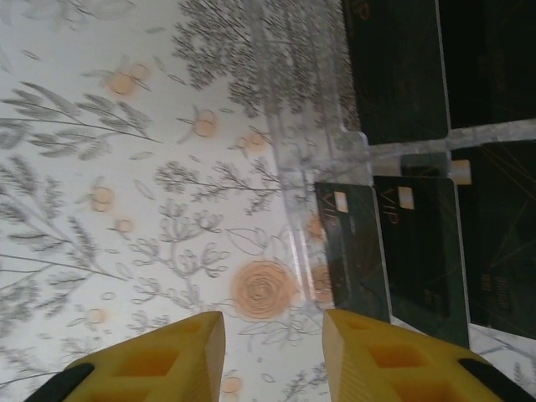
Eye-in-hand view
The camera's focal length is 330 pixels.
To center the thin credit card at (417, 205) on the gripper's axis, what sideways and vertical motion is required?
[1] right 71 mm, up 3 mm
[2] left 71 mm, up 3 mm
[1] right 71 mm, up 3 mm
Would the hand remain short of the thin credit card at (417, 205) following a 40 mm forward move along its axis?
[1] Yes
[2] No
[1] Yes
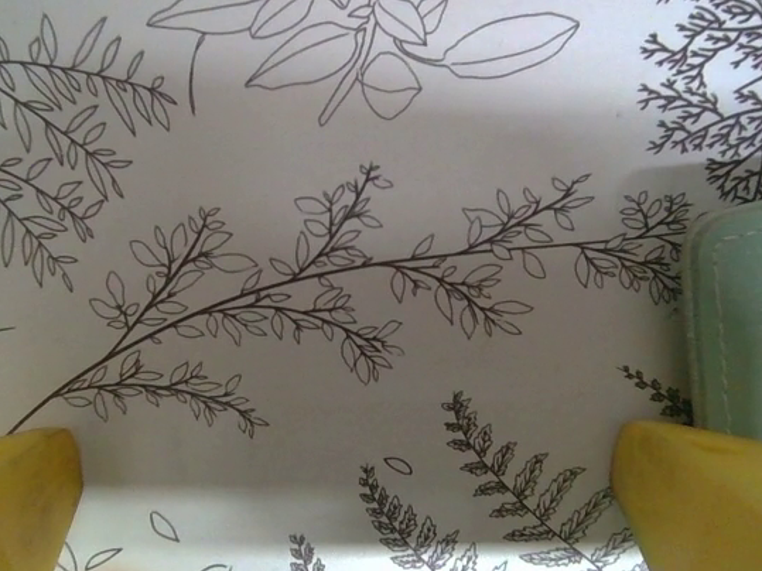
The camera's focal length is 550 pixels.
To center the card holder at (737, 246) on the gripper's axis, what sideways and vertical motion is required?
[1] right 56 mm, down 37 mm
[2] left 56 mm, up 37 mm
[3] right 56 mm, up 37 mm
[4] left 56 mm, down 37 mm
[3] right 56 mm, up 37 mm
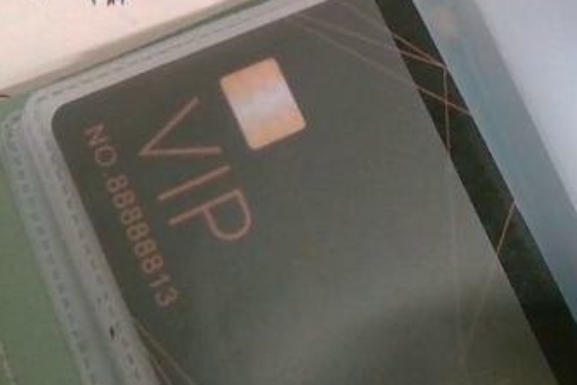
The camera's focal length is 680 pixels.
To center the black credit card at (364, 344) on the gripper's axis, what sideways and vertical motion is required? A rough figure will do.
Right 6 mm, up 7 mm.
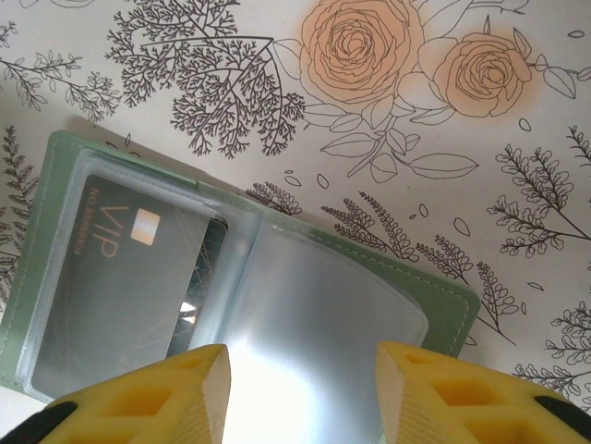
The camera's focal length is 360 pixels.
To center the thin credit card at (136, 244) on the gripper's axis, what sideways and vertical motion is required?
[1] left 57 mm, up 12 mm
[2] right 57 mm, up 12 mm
[1] left 57 mm, up 12 mm
